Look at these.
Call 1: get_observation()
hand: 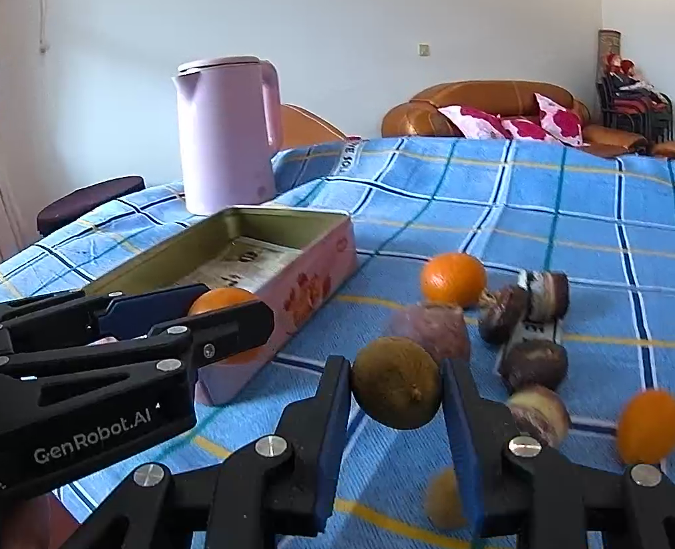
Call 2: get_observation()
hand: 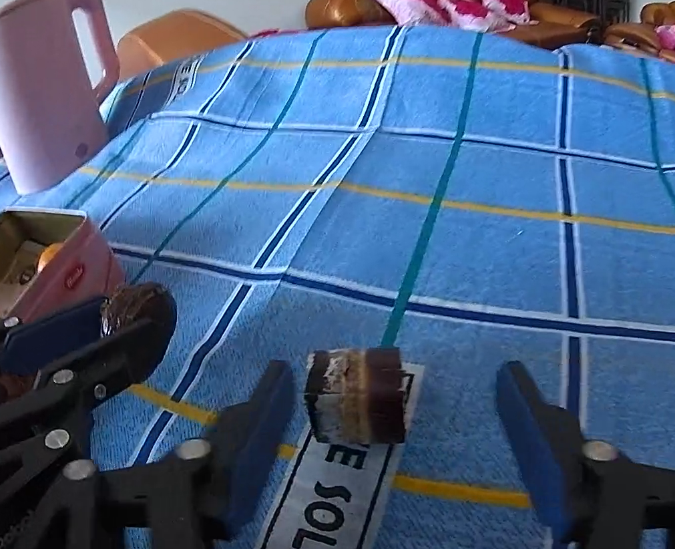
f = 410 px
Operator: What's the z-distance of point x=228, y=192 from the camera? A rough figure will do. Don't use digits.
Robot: twenty-eight centimetres
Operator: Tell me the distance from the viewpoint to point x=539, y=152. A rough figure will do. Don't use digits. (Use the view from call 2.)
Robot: twenty-five centimetres
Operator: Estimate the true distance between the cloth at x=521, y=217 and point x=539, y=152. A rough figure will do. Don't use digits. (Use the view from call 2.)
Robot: eight centimetres
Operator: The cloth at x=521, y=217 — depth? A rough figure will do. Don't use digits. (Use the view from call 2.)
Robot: twenty-one centimetres
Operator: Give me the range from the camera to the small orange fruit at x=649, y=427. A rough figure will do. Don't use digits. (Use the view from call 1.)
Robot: thirteen centimetres
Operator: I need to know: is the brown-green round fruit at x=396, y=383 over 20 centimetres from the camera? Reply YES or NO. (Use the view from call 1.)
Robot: NO
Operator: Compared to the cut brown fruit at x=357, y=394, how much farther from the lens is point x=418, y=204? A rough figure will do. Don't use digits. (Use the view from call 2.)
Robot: eleven centimetres
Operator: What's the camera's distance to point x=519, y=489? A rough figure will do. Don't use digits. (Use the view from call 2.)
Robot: eleven centimetres
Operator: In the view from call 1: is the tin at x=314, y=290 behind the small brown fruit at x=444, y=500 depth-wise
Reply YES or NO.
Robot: YES
